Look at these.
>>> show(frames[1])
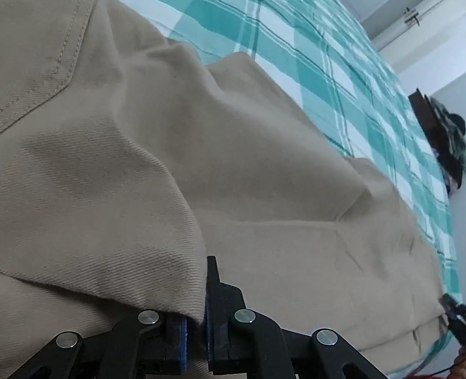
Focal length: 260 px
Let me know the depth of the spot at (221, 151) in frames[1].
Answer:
0.165 m
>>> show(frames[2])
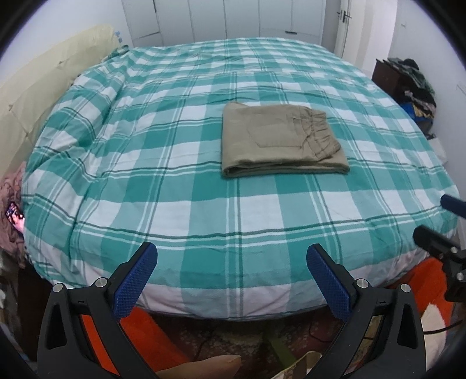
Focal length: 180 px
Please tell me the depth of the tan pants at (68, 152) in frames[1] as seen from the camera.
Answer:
0.112 m
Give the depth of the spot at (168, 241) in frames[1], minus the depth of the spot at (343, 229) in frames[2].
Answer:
-0.167 m
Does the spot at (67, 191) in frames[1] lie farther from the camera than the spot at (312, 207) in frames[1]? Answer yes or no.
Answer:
no
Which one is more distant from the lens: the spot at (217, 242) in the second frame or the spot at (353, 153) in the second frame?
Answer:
the spot at (353, 153) in the second frame
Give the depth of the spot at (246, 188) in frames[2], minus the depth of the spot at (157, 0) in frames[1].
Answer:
0.120 m
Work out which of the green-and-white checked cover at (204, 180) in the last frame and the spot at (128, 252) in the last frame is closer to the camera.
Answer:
the spot at (128, 252) in the last frame
